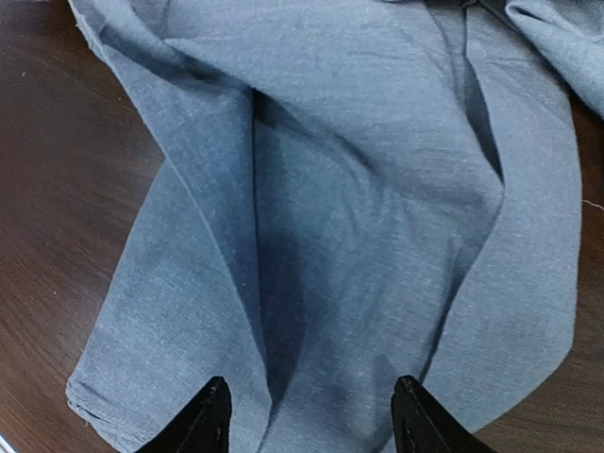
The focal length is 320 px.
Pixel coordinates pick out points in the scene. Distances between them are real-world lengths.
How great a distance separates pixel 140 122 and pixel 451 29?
0.625 feet

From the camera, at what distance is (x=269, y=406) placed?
0.13 meters

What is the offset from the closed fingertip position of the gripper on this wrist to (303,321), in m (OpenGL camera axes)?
(-0.003, 0.012, -0.046)

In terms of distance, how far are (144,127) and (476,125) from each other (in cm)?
17.8

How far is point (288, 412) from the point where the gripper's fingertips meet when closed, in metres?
0.05

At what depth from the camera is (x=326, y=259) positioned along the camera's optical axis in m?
0.14

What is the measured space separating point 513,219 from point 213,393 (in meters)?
0.15

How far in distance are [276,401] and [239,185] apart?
0.10 m

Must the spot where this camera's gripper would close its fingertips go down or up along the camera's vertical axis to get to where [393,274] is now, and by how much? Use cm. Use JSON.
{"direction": "up", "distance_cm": 3.2}

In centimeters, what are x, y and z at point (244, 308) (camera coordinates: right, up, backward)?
(-2.7, -3.6, -13.4)

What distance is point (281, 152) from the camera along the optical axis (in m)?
0.15

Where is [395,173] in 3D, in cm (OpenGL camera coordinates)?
(3.9, 2.3, -13.6)

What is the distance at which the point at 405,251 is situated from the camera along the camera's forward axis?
14.0 centimetres

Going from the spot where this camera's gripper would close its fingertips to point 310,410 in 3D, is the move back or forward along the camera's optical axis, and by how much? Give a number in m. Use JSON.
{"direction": "forward", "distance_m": 0.040}

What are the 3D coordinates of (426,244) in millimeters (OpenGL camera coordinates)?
(54, -9, -139)

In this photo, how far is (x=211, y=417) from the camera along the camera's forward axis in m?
0.07

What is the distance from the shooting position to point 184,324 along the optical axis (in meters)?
0.14

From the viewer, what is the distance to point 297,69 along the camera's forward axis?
122 mm

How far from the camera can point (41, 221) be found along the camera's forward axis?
155 mm

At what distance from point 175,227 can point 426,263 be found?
0.12 meters

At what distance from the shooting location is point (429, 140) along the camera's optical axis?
12.3 cm

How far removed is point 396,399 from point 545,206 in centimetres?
12.6
